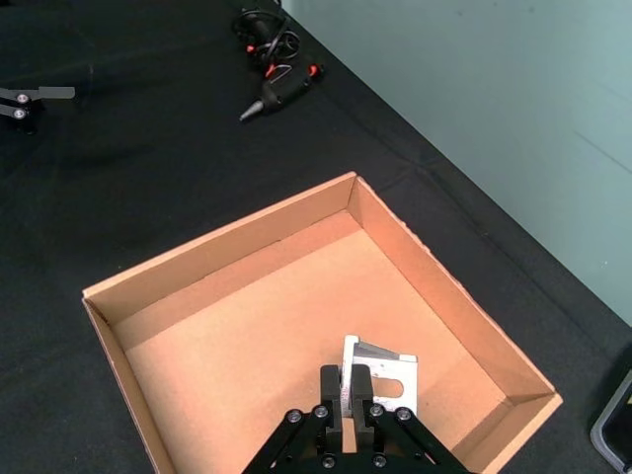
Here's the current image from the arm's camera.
Question: How far back from the lens is the point at [193, 287]?
[a] 2 in [b] 5 in [c] 11 in
Answer: c

Question: depth of the point at [313, 200]
[a] 11 in [b] 92 in [c] 46 in [d] 23 in
Answer: a

Question: For this image, determine the depth of the point at [576, 437].
[a] 31 in [b] 18 in [c] 55 in [d] 10 in
Answer: d

Question: What depth does the camera see the point at [306, 209] at?
[a] 12 in [b] 6 in
Answer: a

